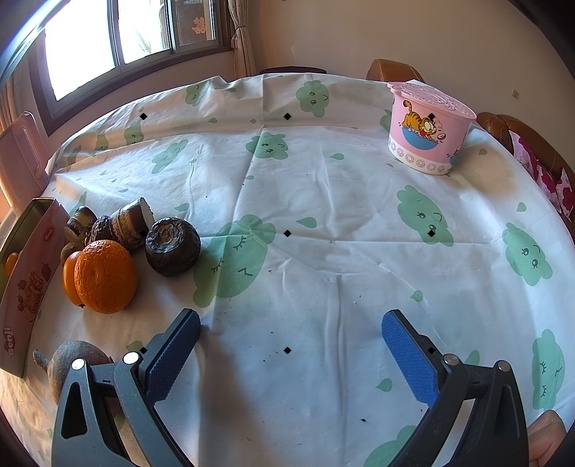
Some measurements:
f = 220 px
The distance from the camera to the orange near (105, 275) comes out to 9 centimetres.
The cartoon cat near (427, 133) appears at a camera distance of 16 centimetres.
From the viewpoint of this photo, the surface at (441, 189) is 18 centimetres away.
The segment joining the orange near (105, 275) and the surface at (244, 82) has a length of 31 centimetres.
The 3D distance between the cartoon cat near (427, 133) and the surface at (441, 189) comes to 6 centimetres.
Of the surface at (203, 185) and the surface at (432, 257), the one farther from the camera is the surface at (203, 185).
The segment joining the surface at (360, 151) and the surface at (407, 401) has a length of 23 centimetres.
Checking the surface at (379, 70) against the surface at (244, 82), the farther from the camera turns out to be the surface at (379, 70).
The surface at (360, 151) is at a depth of 21 centimetres.
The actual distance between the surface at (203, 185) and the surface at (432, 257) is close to 19 centimetres.
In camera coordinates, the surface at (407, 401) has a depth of 8 centimetres.
